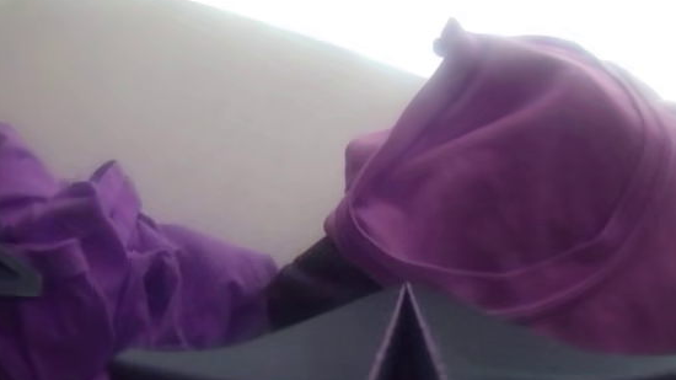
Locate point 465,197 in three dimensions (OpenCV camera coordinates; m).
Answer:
(0.047, 0.003, 0.153)

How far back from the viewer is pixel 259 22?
520mm

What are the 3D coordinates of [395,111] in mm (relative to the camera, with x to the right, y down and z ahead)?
(59, -82, 434)

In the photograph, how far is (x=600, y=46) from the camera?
0.469 metres

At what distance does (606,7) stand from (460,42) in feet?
1.403

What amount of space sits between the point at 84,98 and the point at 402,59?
38.1 centimetres

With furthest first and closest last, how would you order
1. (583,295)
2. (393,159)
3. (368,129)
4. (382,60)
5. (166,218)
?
(382,60), (368,129), (166,218), (393,159), (583,295)

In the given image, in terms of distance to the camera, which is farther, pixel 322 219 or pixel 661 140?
pixel 322 219

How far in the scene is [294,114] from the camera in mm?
415

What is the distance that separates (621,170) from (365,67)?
1.231 feet

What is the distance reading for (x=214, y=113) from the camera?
0.405 meters

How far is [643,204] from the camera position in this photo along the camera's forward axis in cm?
13.3

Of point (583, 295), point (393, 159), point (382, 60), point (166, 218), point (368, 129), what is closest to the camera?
point (583, 295)

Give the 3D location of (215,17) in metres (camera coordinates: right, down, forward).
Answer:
(-0.171, -0.227, 0.520)

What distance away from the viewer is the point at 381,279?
16.5 centimetres

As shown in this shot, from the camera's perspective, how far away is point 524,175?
5.80 inches

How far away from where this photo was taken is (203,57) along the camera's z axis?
0.463 m

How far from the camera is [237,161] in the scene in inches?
14.54

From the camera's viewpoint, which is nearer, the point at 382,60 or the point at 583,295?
the point at 583,295

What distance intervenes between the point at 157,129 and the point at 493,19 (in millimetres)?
450

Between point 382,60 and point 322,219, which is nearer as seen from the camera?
point 322,219

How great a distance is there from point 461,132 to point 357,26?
1.374 feet
